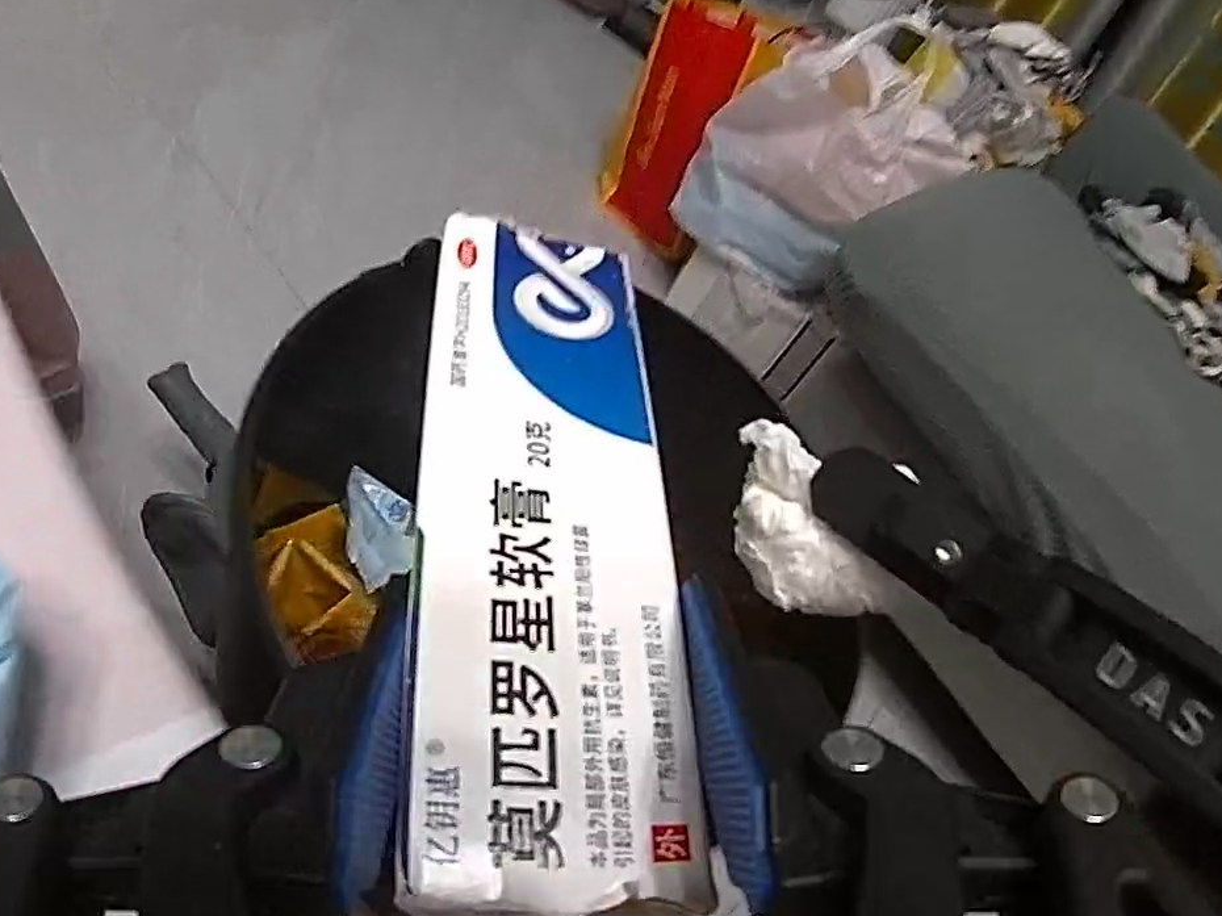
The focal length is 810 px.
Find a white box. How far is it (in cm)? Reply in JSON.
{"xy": [553, 793], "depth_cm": 9.6}
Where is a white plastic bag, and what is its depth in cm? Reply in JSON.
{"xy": [831, 134], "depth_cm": 80.5}
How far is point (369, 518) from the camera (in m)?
0.31
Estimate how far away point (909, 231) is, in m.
0.65
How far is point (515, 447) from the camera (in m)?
0.13
